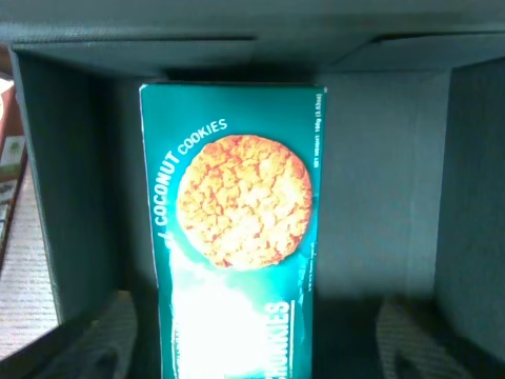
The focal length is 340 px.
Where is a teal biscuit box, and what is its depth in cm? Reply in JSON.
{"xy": [234, 136], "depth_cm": 14.4}
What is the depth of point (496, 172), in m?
0.156
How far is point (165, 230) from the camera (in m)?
0.152
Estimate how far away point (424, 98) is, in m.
0.194
